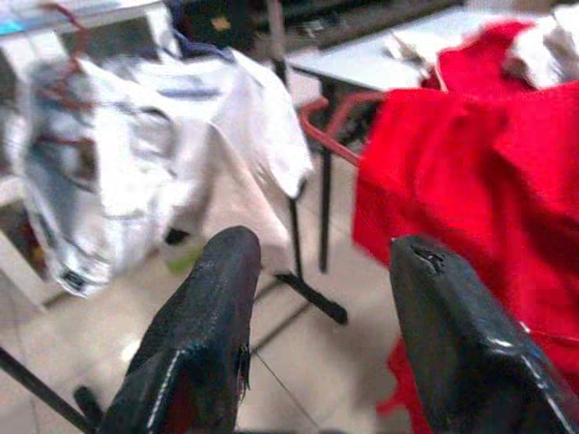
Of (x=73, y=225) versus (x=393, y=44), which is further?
(x=393, y=44)

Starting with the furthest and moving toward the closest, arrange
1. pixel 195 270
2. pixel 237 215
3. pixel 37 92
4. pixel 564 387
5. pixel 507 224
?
1. pixel 237 215
2. pixel 37 92
3. pixel 507 224
4. pixel 195 270
5. pixel 564 387

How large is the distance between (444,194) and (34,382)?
766mm

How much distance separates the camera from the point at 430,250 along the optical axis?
0.083 metres

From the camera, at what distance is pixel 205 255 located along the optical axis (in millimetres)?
83

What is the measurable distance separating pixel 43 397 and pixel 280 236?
535 mm

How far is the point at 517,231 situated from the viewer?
9.14 inches

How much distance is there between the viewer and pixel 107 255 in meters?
0.549

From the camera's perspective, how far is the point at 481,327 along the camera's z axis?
6.0 cm

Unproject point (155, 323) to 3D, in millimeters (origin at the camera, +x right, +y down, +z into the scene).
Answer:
(-25, 19, 65)

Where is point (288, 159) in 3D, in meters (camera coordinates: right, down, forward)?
(-0.008, -0.102, 0.646)

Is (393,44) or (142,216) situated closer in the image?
(142,216)

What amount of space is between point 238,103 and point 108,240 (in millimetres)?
306

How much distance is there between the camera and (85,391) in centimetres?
95.3

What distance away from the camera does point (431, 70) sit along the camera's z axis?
616 mm

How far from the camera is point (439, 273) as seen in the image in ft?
0.242

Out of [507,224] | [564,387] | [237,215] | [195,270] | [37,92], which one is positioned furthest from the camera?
[237,215]

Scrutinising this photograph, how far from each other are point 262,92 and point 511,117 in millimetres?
449

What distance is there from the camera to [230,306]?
67 mm

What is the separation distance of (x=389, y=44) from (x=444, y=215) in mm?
693

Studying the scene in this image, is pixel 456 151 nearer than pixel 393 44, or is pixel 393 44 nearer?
pixel 456 151

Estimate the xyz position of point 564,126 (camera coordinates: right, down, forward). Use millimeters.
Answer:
(173, -58, 230)

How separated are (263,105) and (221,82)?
0.274ft
